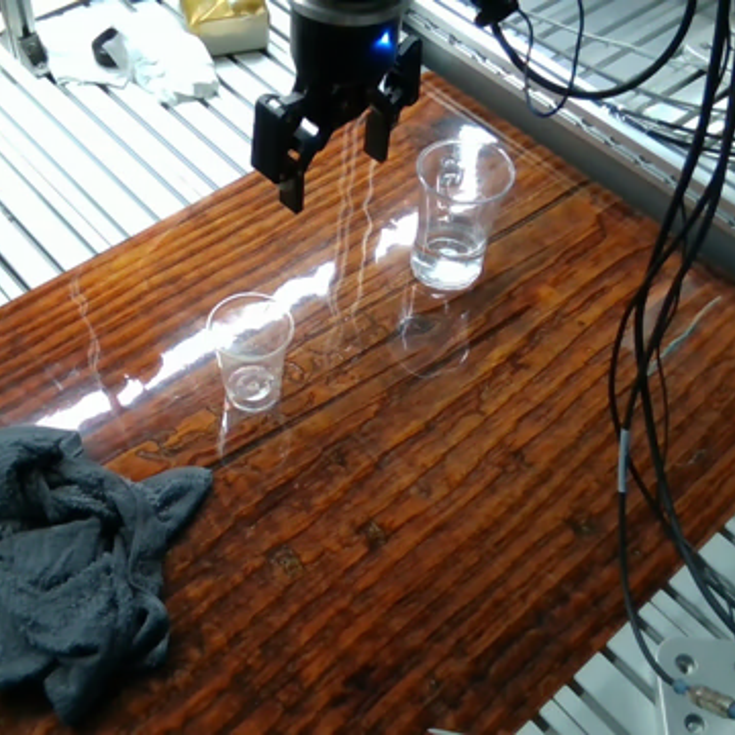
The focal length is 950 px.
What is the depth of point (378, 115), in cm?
73.1
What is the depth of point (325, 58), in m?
0.618
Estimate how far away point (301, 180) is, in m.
0.695
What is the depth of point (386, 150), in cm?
74.7
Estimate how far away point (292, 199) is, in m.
0.710
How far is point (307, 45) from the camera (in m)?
0.620
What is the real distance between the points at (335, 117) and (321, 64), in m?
0.049
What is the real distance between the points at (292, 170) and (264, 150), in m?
0.025
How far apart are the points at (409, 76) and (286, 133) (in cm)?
12.1
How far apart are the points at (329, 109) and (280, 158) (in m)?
0.049
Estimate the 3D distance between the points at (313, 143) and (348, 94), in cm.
4.1
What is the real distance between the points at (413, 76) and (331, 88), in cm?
8.6
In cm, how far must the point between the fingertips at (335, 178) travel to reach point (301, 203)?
4.7
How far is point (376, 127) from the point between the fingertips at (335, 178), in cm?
5.1
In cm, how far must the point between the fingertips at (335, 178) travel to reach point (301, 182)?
5.5
